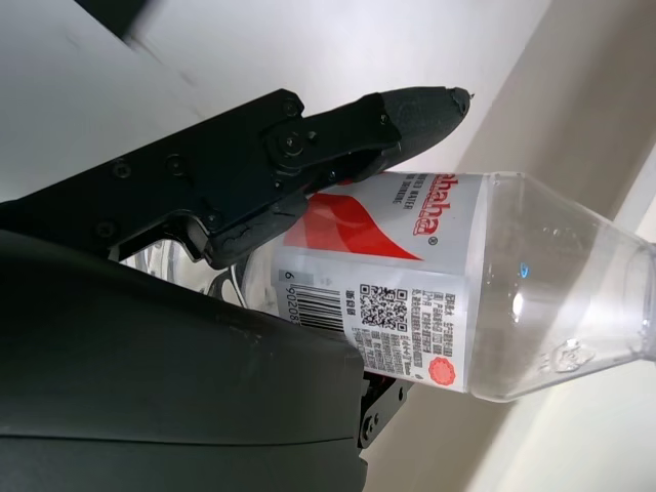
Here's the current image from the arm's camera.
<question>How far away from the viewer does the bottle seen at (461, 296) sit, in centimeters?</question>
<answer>The camera is 9 centimeters from the bottle seen at (461, 296).</answer>
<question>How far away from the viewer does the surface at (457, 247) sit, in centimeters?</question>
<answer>The camera is 9 centimeters from the surface at (457, 247).</answer>
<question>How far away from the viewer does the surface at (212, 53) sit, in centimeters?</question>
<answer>The camera is 20 centimeters from the surface at (212, 53).</answer>
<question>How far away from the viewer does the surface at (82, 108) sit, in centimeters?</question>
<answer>The camera is 17 centimeters from the surface at (82, 108).</answer>
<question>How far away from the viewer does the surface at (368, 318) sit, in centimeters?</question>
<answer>The camera is 10 centimeters from the surface at (368, 318).</answer>
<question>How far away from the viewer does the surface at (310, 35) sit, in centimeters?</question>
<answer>The camera is 24 centimeters from the surface at (310, 35).</answer>
